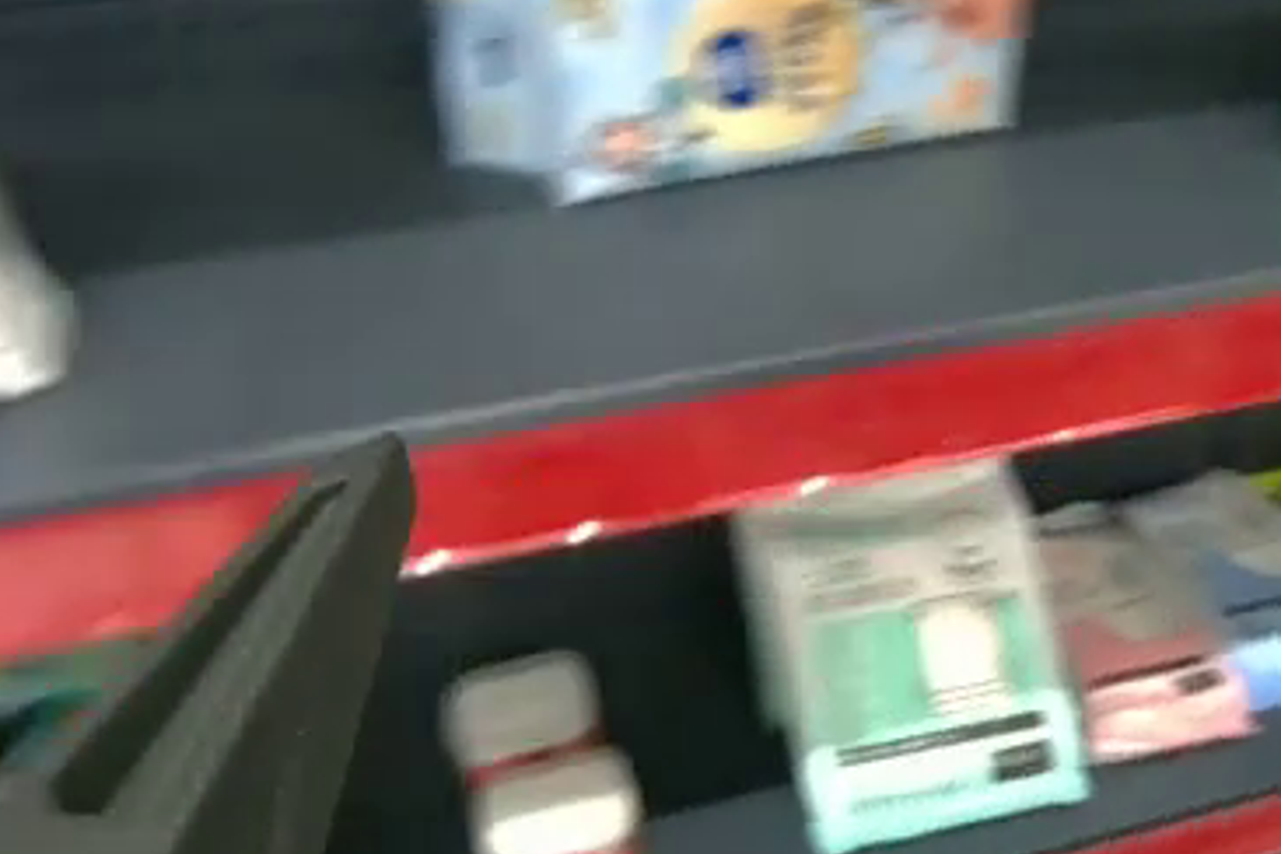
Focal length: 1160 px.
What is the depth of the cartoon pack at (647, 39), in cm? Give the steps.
Actual size ≈ 25.5 cm
Edge pixels: (437, 54), (1027, 13)
Size in the image = √((1027 - 437)² + (54 - 13)²) = 591 px
Distance = focal length · actual size / size in the image = 1160 · 25.5 / 591 = 50.1 cm
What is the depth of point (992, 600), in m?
0.750
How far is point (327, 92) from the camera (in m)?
0.605
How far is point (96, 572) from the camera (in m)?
0.382
